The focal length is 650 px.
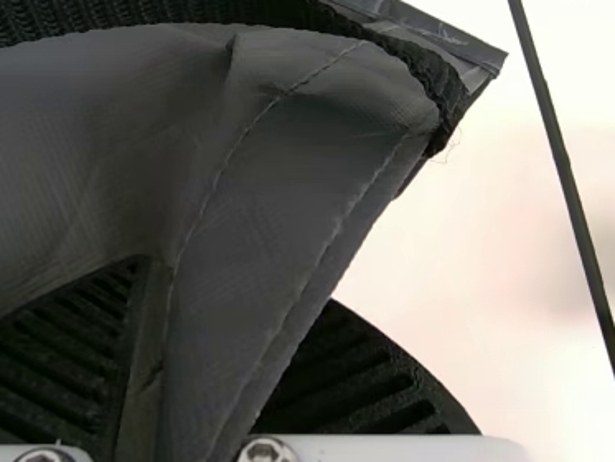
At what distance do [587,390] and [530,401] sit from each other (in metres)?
0.061

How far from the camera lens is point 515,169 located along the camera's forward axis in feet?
1.705

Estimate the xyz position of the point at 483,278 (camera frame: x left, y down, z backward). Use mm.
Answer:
(-123, 33, -473)

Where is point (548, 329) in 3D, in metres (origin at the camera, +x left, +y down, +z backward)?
(-0.174, 0.071, -0.492)

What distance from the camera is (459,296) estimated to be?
17.97 inches

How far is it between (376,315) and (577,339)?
0.183m

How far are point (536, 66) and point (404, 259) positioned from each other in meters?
0.242

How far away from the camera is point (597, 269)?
0.540 meters

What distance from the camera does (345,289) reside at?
409 mm

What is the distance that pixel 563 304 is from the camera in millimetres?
508

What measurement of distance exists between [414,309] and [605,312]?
0.623 ft

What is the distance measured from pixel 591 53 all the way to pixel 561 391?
316 millimetres

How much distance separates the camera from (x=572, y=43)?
604mm

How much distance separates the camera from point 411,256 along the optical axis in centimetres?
44.3

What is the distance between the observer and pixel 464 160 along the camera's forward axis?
49.2cm

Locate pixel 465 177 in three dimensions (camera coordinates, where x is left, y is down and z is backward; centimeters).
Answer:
(-11.5, -4.0, -48.9)

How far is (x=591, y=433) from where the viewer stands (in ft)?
1.604
